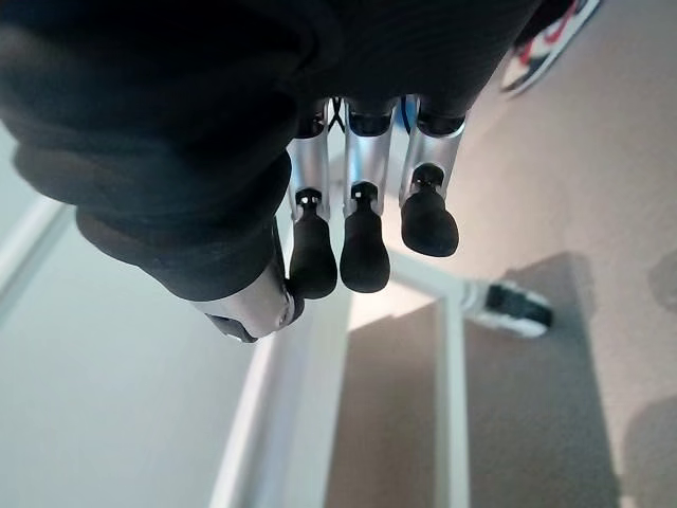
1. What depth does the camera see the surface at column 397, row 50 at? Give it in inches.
3 inches
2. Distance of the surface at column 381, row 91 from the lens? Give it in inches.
3 inches
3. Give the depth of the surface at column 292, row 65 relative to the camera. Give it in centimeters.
6 centimeters
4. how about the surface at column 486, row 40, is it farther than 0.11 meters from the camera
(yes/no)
No
